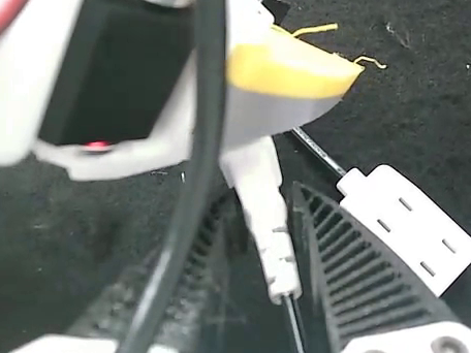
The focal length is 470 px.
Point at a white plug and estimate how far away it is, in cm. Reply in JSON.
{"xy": [384, 199], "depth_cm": 17.9}
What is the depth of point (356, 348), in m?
0.075
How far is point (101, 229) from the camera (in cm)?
19.5
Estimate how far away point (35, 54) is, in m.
0.081
